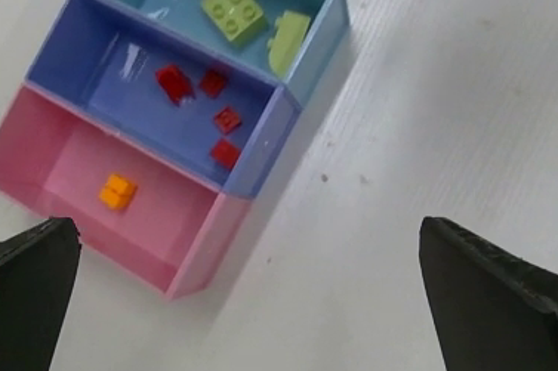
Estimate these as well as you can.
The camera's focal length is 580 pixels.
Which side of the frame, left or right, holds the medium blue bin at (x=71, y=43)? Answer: Left
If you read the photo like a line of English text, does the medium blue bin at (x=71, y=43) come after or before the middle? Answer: Before
